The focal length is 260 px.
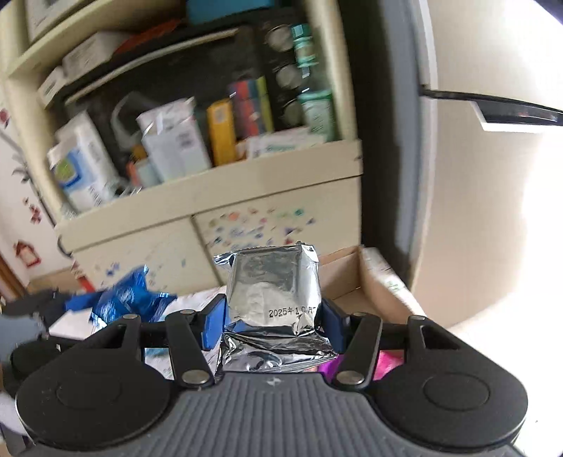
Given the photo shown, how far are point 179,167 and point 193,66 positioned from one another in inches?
6.84

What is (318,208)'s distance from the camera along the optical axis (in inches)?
16.20

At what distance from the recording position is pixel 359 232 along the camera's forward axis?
0.45m

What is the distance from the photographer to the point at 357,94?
40.9 centimetres

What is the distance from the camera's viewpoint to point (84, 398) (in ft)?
0.13

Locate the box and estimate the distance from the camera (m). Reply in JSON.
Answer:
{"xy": [373, 285], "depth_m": 0.332}

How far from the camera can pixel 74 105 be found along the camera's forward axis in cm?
31.5

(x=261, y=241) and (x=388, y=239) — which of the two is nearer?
(x=261, y=241)

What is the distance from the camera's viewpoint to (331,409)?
1.82 inches

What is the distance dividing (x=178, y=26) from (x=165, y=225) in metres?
0.33

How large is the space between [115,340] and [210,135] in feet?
1.13

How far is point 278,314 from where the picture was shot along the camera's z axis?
0.12 metres

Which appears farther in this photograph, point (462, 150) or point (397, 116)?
point (397, 116)

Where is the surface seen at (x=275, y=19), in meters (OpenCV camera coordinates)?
(0.002, -0.350, 0.306)

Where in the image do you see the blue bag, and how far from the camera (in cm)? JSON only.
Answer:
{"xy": [123, 299], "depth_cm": 19.4}

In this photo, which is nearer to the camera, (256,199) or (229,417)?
(229,417)

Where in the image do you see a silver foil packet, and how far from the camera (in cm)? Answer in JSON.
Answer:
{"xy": [274, 292], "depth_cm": 13.2}

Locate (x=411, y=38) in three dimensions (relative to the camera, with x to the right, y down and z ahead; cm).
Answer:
(17.9, -26.4, 23.1)

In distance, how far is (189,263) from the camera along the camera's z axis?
1.418 feet

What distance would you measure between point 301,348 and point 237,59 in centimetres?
41.1
